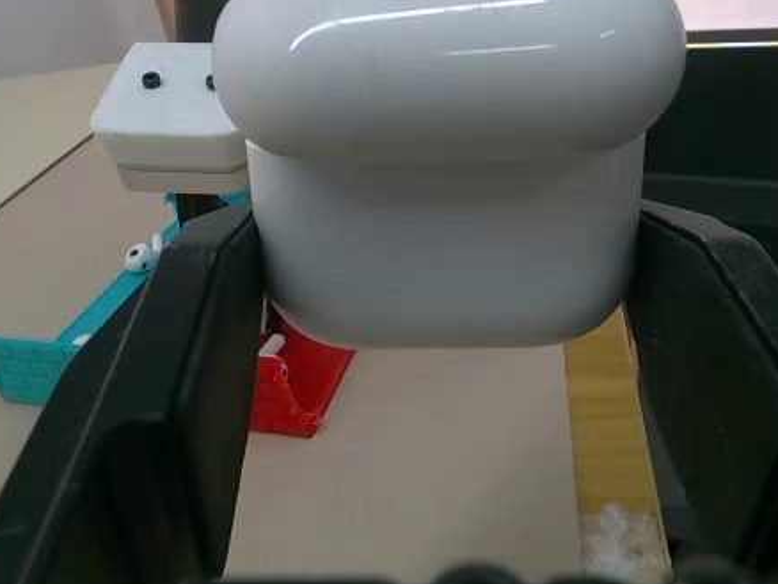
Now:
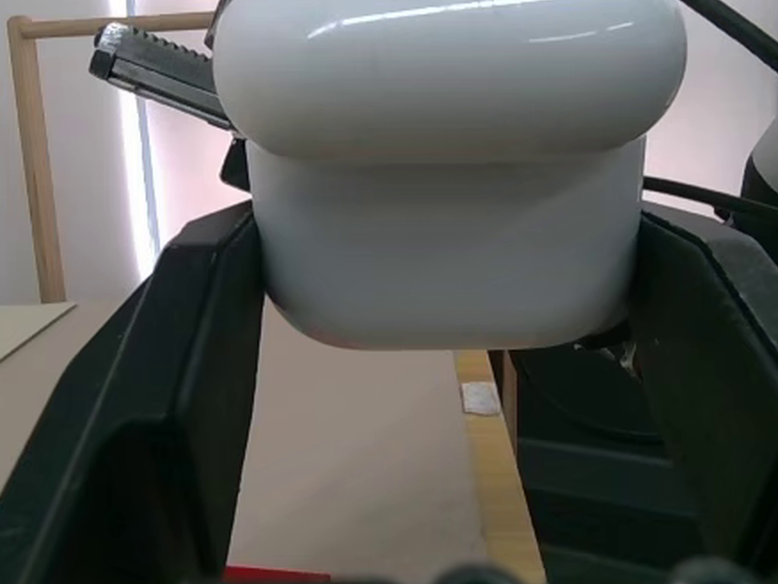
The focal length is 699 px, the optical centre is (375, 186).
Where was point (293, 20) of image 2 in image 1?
moved
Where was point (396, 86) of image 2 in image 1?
moved
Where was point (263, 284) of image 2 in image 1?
on the gripper
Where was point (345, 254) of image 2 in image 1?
moved
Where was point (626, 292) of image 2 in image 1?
on the gripper
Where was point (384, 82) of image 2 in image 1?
moved
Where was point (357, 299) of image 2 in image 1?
moved
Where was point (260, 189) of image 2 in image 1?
on the gripper
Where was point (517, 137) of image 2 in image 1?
on the gripper
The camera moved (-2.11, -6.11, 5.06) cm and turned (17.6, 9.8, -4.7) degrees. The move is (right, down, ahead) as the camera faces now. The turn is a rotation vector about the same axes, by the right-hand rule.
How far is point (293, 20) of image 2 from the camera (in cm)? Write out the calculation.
Same point in image 1: it moved, so can't triangulate
Depth ≈ 7.5 cm
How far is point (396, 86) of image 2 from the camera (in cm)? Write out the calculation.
Same point in image 1: it moved, so can't triangulate
Depth ≈ 7.4 cm
